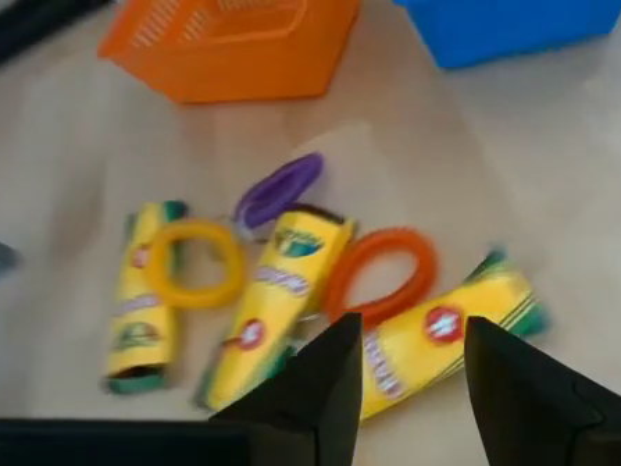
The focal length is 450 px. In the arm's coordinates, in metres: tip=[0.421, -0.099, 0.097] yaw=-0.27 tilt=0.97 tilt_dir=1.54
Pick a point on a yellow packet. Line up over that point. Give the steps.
Yellow packet: pixel (414, 345)
Going straight down, the gripper lands at: (462, 410)
Offset right in the image ≈ -0.011 m
Offset up in the image ≈ 0.019 m
Image right, in the arm's axes = (cos(yaw), sin(yaw)) = (cos(-0.27), sin(-0.27)) = (0.964, -0.267)
Image up, in the arm's axes = (-sin(yaw), cos(yaw)) = (0.267, 0.964)
Move = offset right × image right + offset up × image up = -0.011 × (0.964, -0.267) + 0.019 × (0.267, 0.964) = (-0.006, 0.021) m
New position = tip + move = (0.421, -0.099) + (-0.006, 0.021) = (0.415, -0.078) m
Distance to move = √((-0.006)² + 0.021²) = 0.022 m
Already lined up (within 0.02 m)? 0.022 ≥ 0.02, so no
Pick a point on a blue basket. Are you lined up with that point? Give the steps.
Blue basket: pixel (473, 29)
Going straight down, the gripper lands at: (462, 410)
Offset right in the image ≈ 0.033 m
Offset up in the image ≈ 0.167 m
Image right, in the arm's axes = (cos(yaw), sin(yaw)) = (cos(-0.27), sin(-0.27)) = (0.964, -0.267)
Image up, in the arm's axes = (-sin(yaw), cos(yaw)) = (0.267, 0.964)
Move = offset right × image right + offset up × image up = 0.033 × (0.964, -0.267) + 0.167 × (0.267, 0.964) = (0.076, 0.152) m
New position = tip + move = (0.421, -0.099) + (0.076, 0.152) = (0.497, 0.053) m
Distance to move = √(0.076² + 0.152²) = 0.170 m
Lined up (within 0.02 m)? 0.170 ≥ 0.02, so no
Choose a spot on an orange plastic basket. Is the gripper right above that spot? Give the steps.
Orange plastic basket: pixel (214, 50)
Going straight down, the gripper lands at: (462, 410)
Offset right in the image ≈ -0.110 m
Offset up in the image ≈ 0.197 m
Image right, in the arm's axes = (cos(yaw), sin(yaw)) = (cos(-0.27), sin(-0.27)) = (0.964, -0.267)
Image up, in the arm's axes = (-sin(yaw), cos(yaw)) = (0.267, 0.964)
Move = offset right × image right + offset up × image up = -0.110 × (0.964, -0.267) + 0.197 × (0.267, 0.964) = (-0.053, 0.219) m
New position = tip + move = (0.421, -0.099) + (-0.053, 0.219) = (0.368, 0.120) m
Distance to move = √((-0.053)² + 0.219²) = 0.225 m
Lined up (within 0.02 m)? 0.225 ≥ 0.02, so no
